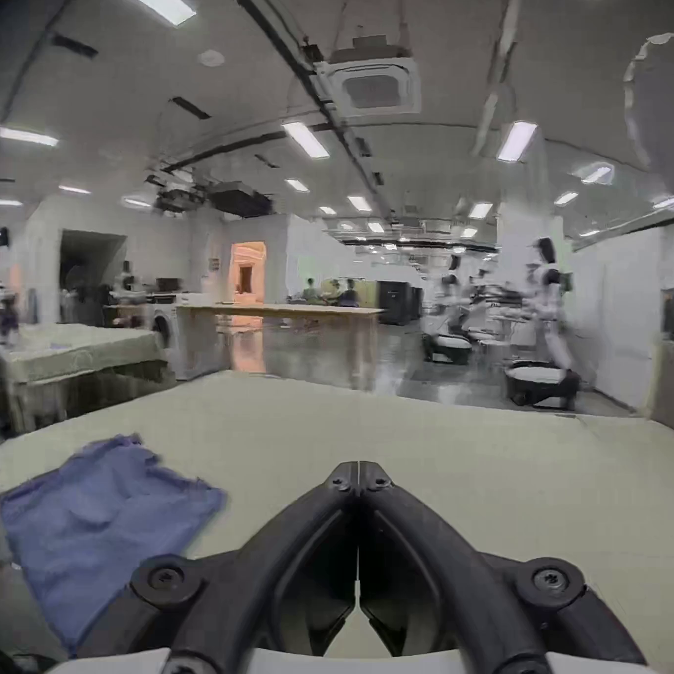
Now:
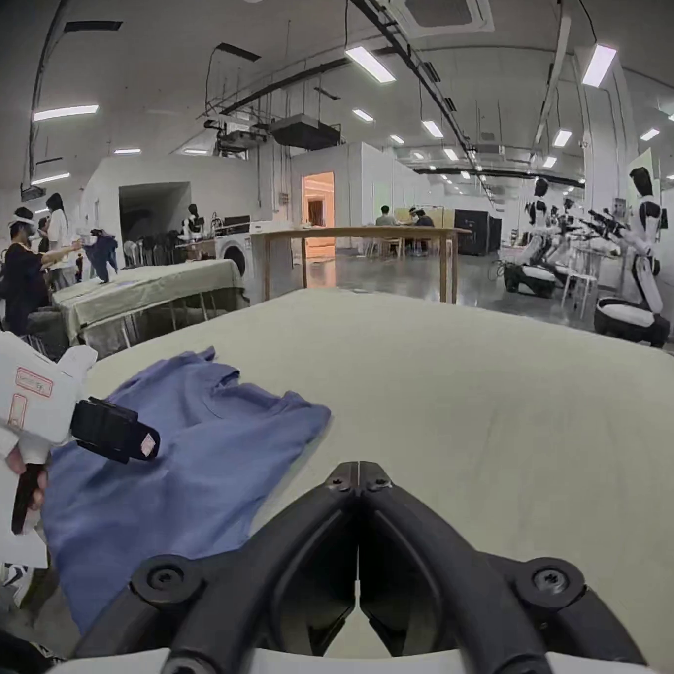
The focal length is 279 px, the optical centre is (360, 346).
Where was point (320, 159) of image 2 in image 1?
[252, 227]
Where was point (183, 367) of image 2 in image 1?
[115, 448]
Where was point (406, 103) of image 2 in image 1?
[338, 176]
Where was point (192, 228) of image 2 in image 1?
[124, 286]
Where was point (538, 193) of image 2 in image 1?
[452, 267]
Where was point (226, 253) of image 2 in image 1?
[154, 322]
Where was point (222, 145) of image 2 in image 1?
[162, 202]
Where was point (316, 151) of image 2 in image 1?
[249, 219]
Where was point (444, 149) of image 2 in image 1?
[370, 221]
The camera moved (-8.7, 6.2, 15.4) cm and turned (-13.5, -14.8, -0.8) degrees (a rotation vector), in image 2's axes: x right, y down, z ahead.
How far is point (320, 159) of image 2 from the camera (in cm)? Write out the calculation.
Match in image 1: (252, 227)
Lens distortion: too large to triangulate
Depth: about 639.6 cm
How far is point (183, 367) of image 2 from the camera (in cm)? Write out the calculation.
Match in image 1: (115, 448)
Lens distortion: too large to triangulate
Depth: about 49.2 cm
